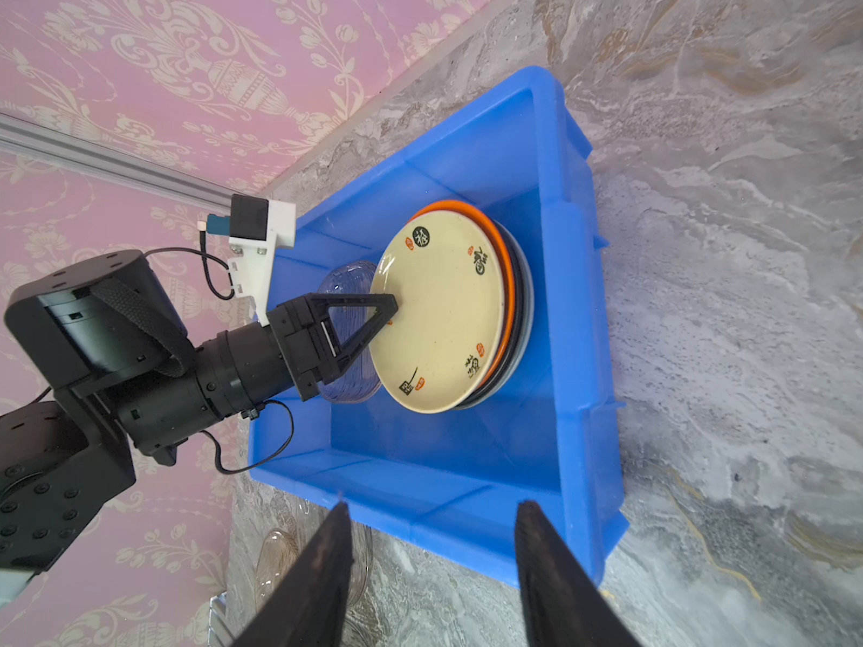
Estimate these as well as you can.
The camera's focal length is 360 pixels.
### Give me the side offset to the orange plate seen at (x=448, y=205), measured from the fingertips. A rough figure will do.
13 millimeters to the right.

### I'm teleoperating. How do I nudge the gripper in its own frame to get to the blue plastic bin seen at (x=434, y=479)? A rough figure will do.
3 millimeters to the right, 163 millimeters down, 154 millimeters forward.

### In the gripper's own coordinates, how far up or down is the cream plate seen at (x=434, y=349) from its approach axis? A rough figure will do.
70 millimeters down.

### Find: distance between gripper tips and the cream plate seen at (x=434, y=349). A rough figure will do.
Around 211 millimeters.

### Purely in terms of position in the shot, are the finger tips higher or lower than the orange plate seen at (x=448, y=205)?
Lower.

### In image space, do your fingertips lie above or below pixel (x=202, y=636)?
Above.

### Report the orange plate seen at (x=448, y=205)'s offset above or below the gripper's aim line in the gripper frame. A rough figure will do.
33 millimeters up.

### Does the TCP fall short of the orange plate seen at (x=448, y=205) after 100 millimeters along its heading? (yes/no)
Yes.

